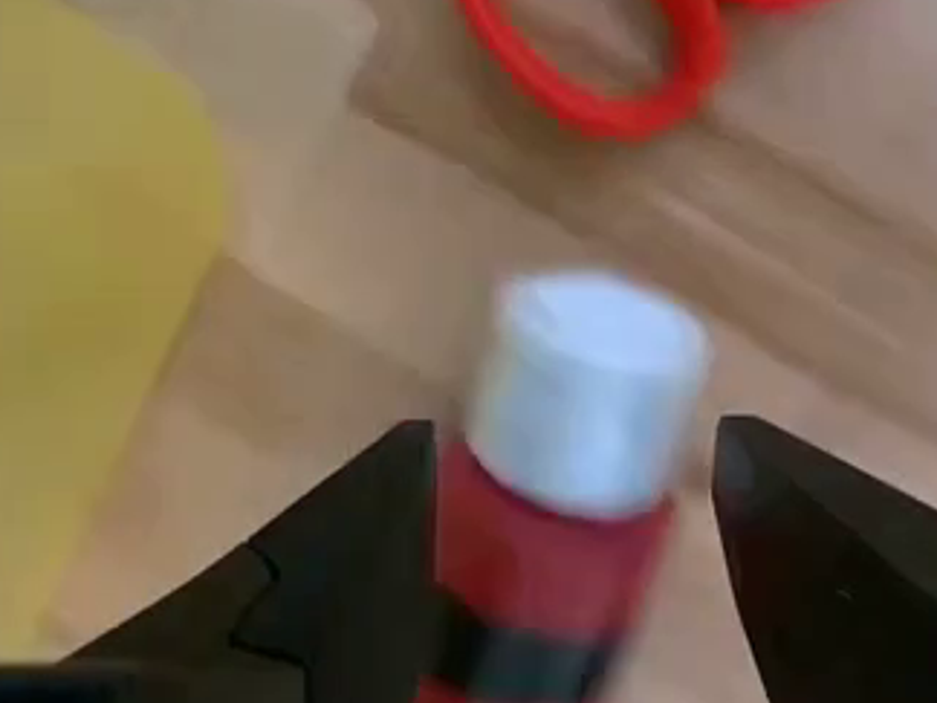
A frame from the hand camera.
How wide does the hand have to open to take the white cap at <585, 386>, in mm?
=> About 32 millimeters, judging by the image.
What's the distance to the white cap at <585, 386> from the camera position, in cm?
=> 12.6 centimeters or so.
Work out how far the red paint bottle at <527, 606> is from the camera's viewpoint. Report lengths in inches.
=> I'd say 5.2 inches.
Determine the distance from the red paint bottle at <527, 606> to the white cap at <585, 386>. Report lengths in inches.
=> The distance is about 1.3 inches.
